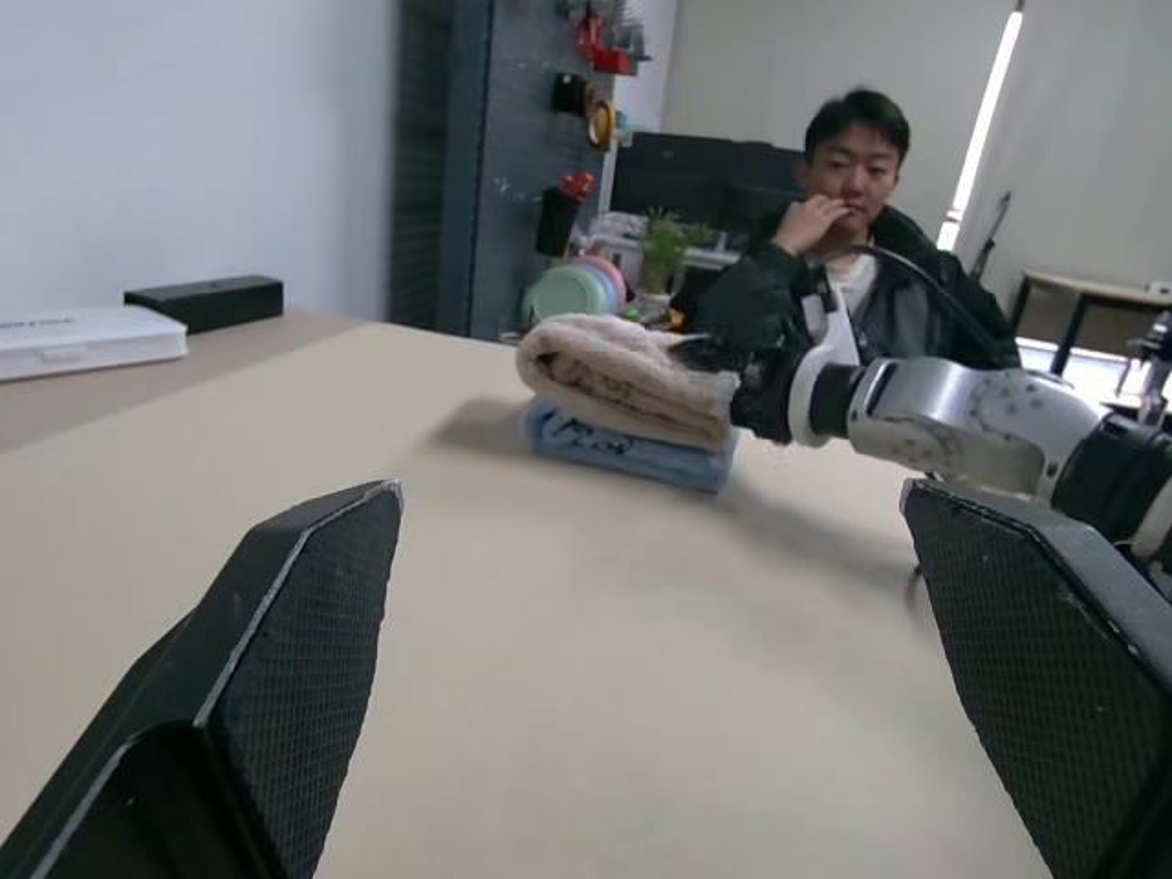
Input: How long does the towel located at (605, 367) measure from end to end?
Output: ~14.2 cm
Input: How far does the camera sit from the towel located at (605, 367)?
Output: ~47.9 cm
